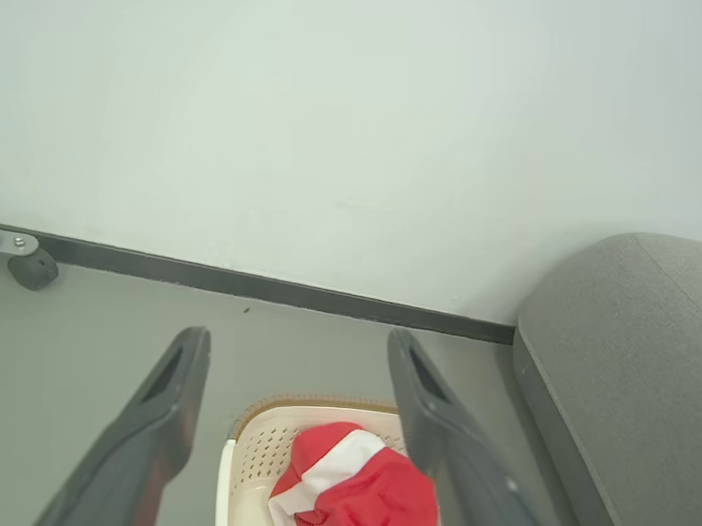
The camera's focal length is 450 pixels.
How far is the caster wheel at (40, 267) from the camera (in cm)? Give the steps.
Actual size ≈ 6.3 cm
Edges: (14, 276), (56, 263)
Size in pixels = √((56 - 14)² + (276 - 263)²) = 44 px
Distance from the camera = focal length × actual size / size in pixels = 450 × 6.3 / 44 = 64.4 cm
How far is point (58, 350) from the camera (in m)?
0.598
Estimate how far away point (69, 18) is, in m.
0.470
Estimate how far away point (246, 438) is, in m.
0.451
